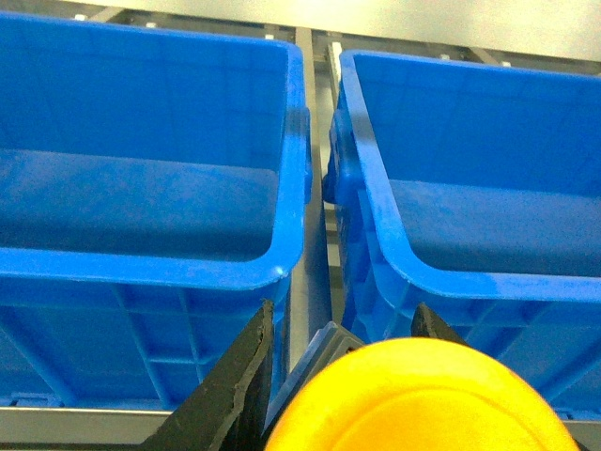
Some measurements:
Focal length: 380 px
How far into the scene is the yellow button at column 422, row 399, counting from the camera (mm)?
about 65 mm
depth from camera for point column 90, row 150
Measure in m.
about 0.471 m
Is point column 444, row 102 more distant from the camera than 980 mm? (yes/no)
no
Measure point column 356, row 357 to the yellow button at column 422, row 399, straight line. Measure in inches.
about 0.5 in
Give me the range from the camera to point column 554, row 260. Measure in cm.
about 44.5 cm
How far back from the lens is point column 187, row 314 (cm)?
about 18.1 cm
